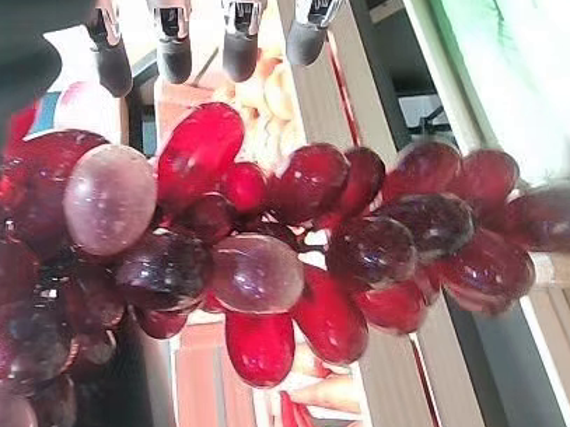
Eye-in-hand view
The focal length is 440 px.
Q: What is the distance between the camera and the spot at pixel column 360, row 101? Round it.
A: It's 48cm away.
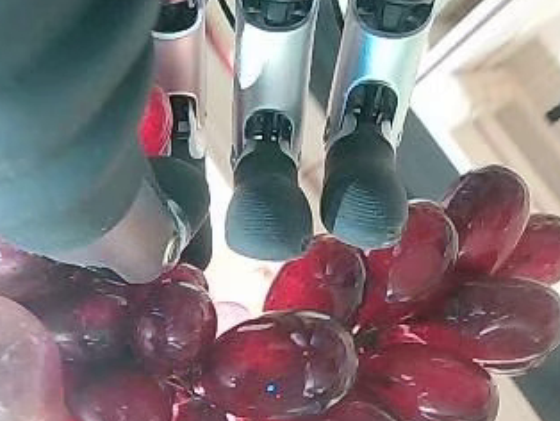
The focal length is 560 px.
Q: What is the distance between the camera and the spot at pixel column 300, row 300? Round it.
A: It's 12cm away.
